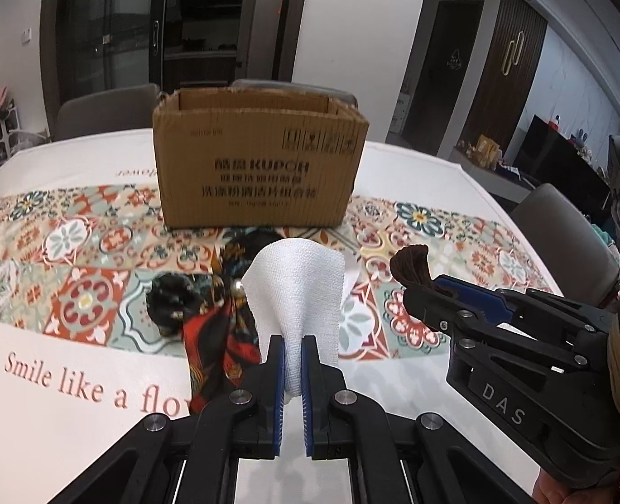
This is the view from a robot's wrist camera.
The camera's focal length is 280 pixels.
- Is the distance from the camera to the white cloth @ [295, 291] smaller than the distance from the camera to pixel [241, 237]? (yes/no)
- yes
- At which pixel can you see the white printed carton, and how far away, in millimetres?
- not found
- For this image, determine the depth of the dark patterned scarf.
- ~188 mm
